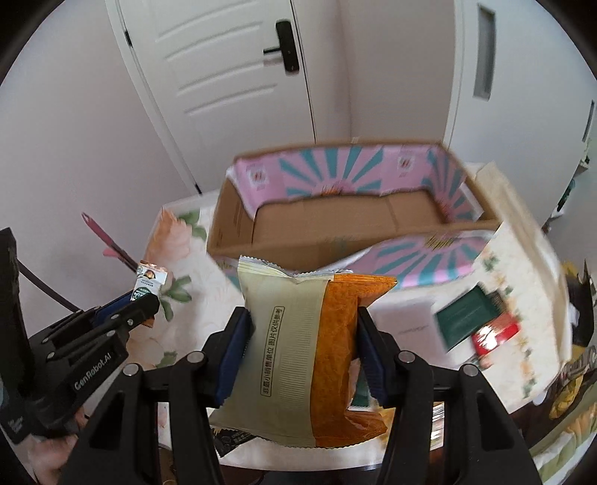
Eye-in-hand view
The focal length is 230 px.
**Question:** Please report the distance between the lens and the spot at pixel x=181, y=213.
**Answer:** Approx. 39.5 cm.

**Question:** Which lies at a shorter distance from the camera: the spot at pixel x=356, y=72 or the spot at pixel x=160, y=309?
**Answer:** The spot at pixel x=160, y=309.

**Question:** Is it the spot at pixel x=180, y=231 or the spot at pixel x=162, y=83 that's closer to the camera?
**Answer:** The spot at pixel x=180, y=231.

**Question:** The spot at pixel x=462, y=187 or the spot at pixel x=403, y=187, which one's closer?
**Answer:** The spot at pixel x=462, y=187.

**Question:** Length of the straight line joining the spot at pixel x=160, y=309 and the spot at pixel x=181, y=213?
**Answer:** Approx. 18.9 cm.

